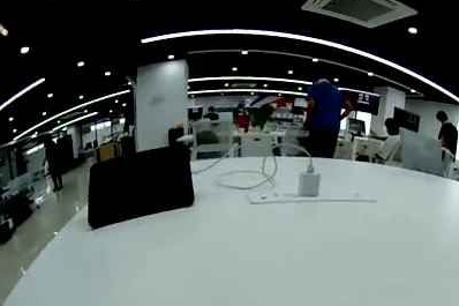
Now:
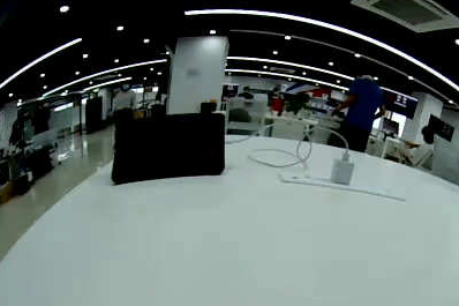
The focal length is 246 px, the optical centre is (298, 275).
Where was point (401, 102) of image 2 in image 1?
[364, 99]
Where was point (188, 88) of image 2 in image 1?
[154, 116]
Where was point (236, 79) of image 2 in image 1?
[200, 100]
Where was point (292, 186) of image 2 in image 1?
[262, 206]
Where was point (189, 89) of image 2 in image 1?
[155, 117]
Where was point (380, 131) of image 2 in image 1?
[347, 131]
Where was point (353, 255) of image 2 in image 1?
[328, 267]
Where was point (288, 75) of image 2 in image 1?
[250, 89]
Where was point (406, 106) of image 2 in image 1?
[369, 103]
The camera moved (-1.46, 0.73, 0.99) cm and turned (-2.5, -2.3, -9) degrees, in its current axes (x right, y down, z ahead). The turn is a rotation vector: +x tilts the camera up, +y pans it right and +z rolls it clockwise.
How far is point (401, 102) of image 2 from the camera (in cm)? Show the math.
Same point in image 1: (364, 99)
Lens distortion: too large to triangulate
Estimated depth ≈ 336.7 cm
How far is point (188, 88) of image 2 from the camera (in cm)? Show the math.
Same point in image 1: (154, 116)
Lens distortion: too large to triangulate
Estimated depth ≈ 358.6 cm
